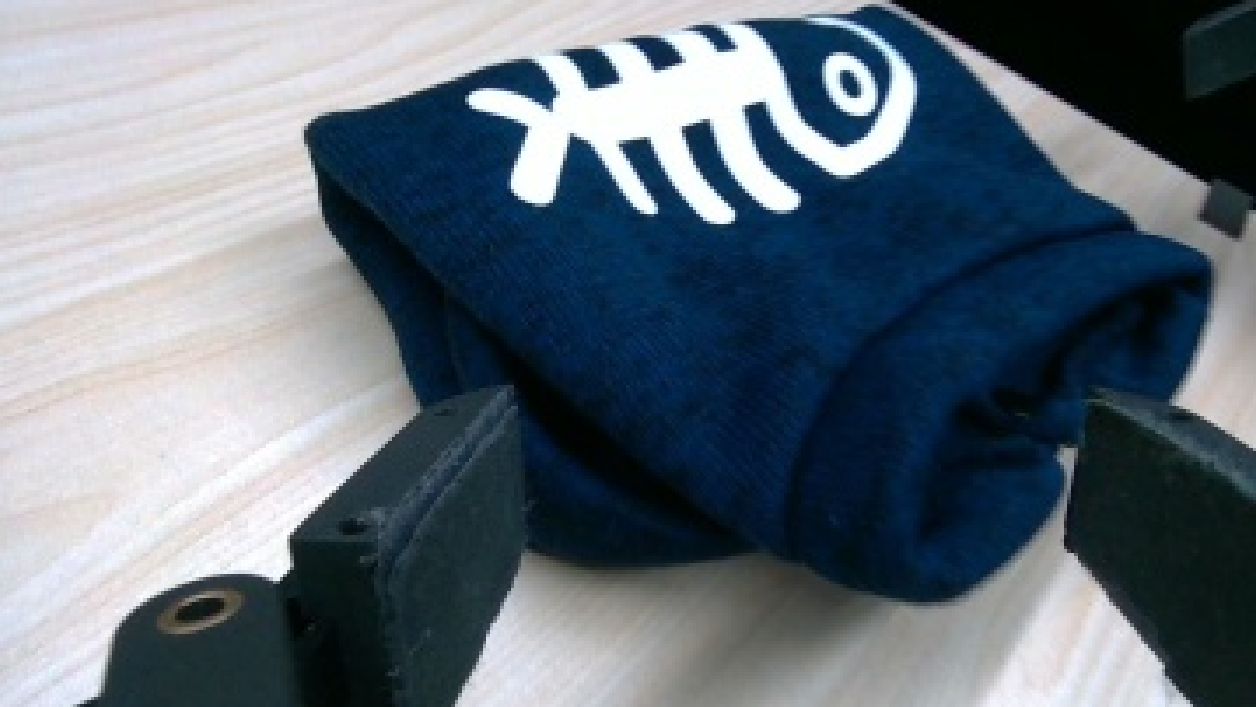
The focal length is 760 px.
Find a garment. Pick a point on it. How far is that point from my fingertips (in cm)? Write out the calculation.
Where the fingertips would meet: pixel (796, 435), depth ≈ 11.4 cm
Garment: pixel (760, 316), depth ≈ 15.6 cm
Forward = object depth − fingertip depth = 15.6 − 11.4 = 4.2 cm
Right of the fingertips ≈ -0.4 cm
Down from the fingertips ≈ -2.2 cm
Straight-line distance = √(forward² + right² + down²) = √(4.2² + (-0.4)² + (-2.2)²) = 4.8 cm
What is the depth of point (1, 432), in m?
0.152
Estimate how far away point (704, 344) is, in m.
0.151
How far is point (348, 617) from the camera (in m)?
0.065
